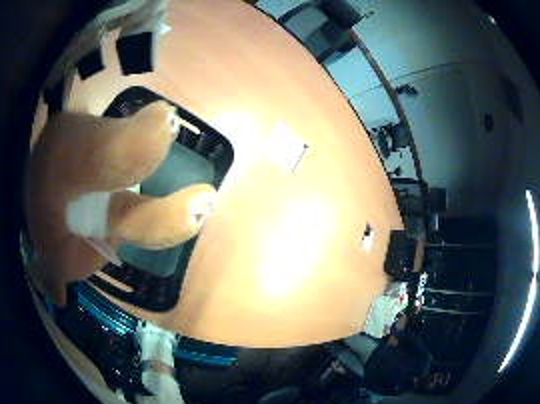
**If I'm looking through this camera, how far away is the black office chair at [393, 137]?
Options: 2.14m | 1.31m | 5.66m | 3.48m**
2.14m

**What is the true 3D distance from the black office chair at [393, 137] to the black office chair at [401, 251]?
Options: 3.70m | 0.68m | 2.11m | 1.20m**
2.11m

